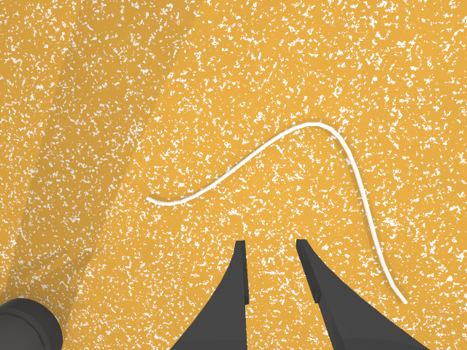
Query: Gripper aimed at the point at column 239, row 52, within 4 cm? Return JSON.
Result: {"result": false}
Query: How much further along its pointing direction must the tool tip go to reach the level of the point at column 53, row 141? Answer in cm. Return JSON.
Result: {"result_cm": 15.5}
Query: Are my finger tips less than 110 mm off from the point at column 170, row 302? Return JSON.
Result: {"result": false}
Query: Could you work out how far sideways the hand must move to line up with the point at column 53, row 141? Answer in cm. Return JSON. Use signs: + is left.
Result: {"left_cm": 20.3}
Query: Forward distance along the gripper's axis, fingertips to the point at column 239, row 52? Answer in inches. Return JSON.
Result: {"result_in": 6.2}
